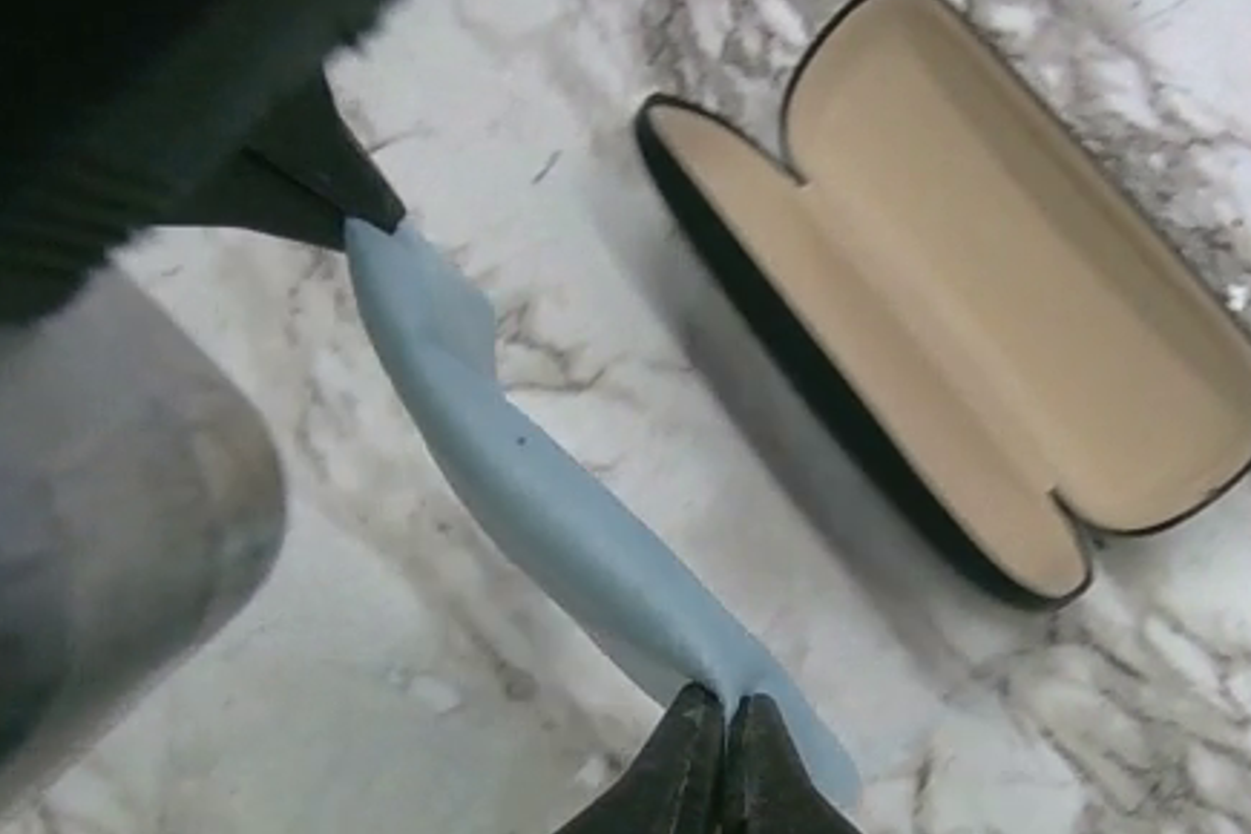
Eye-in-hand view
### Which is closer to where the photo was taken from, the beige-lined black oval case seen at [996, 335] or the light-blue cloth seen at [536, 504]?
The light-blue cloth

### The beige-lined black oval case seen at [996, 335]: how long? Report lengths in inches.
Roughly 6.1in

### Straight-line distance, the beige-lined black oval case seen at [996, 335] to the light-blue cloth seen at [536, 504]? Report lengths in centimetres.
Roughly 18.6cm

